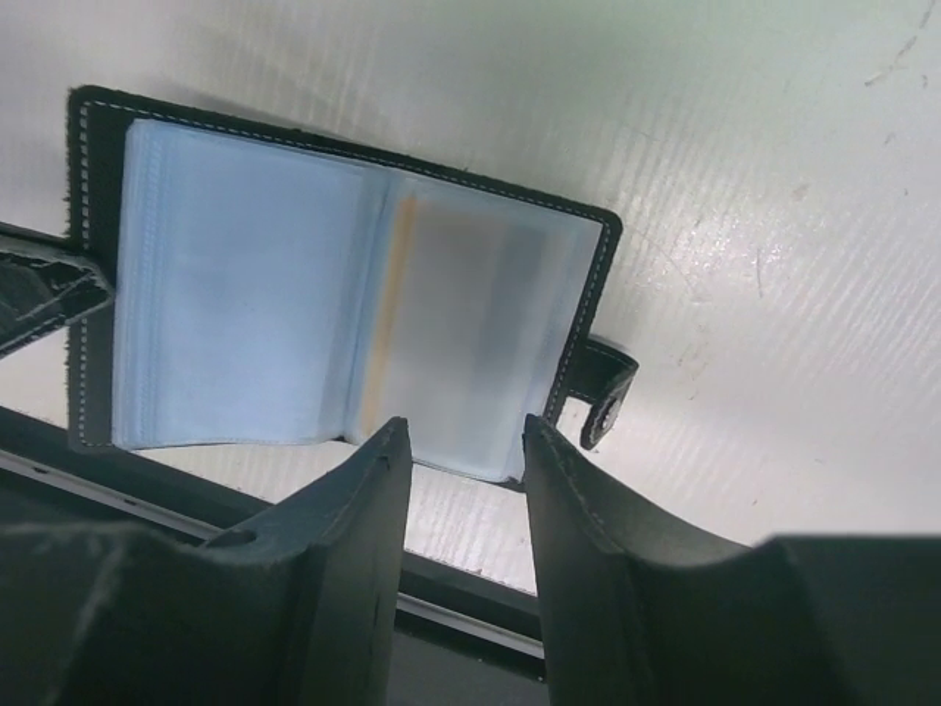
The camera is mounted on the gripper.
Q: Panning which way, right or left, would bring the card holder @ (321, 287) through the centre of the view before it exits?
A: left
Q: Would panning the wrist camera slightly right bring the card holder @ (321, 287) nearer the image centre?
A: no
